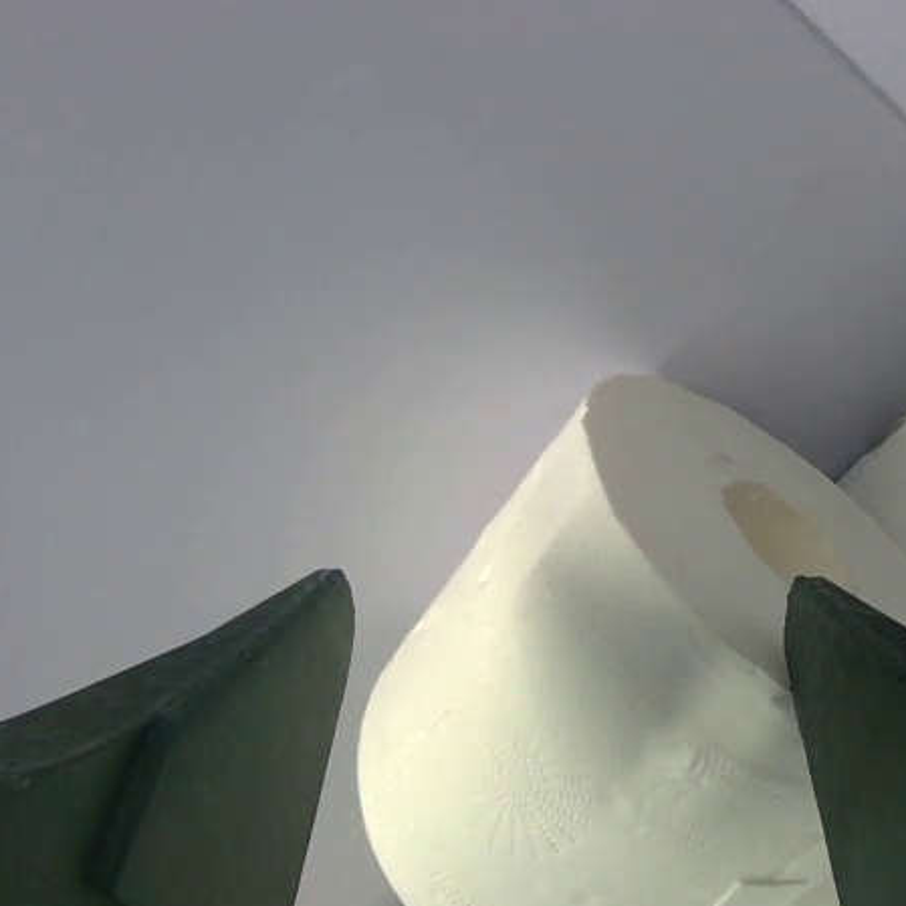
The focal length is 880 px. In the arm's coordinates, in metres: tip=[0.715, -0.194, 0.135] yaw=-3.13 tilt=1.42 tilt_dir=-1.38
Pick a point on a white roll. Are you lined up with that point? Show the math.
White roll: at (588, 806)
Going straight down, the gripper lands at: (566, 590)
Error right in the image ~ -0.002 m
Error up in the image ~ -0.035 m
Image right, in the arm's axes = (cos(yaw), sin(yaw)) = (cos(-3.13), sin(-3.13)) = (-1.000, -0.012)
Image up, in the arm's axes = (-sin(yaw), cos(yaw)) = (0.012, -1.000)
Move = error right * image right + error up * image up = -0.002 * (-1.000, -0.012) + (-0.035) * (0.012, -1.000) = (0.002, 0.035) m
New position = tip + move = (0.715, -0.194) + (0.002, 0.035) = (0.717, -0.159) m
Distance to move = sqrt(0.002**2 + 0.035**2) = 0.035 m
Lined up (within 0.02 m)? 0.035 >= 0.02, so no
